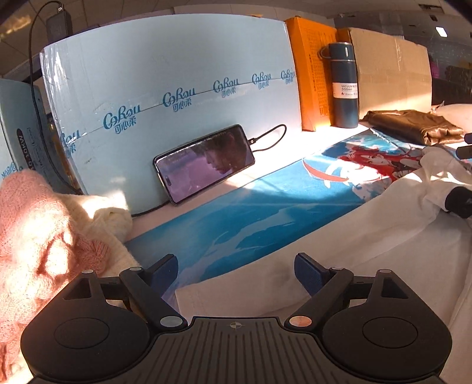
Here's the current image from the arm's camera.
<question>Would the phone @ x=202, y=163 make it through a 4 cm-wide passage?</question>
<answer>No.</answer>
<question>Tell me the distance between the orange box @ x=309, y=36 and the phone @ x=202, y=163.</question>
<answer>41.1 cm.</answer>
